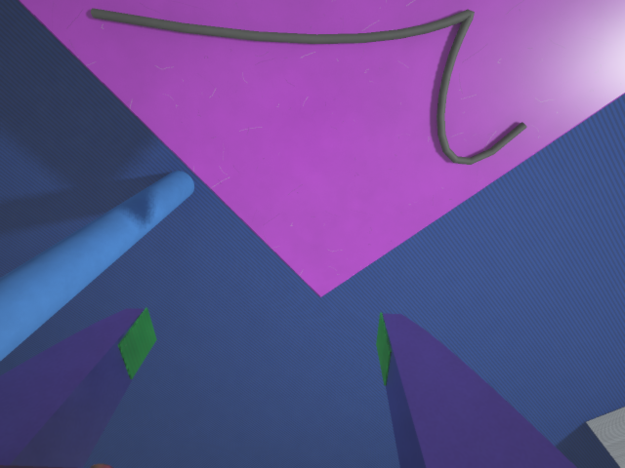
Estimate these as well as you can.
<question>Say how much deeper the point at [72, 155] sits than the point at [366, 216].</question>
<answer>27.1 inches</answer>
<question>What's the distance from my viewpoint to the point at [211, 331]?</question>
<answer>51.5 inches</answer>
<question>What is the distance between the camera and the point at [144, 460]?</question>
<answer>67.6 inches</answer>
<question>Along the viewing direction, how far away is the point at [494, 82]?</question>
<answer>10.5 inches</answer>
<question>Range to the point at [86, 145]?</question>
<answer>39.2 inches</answer>
<question>Camera distance of the point at [497, 224]?</question>
<answer>41.9 inches</answer>
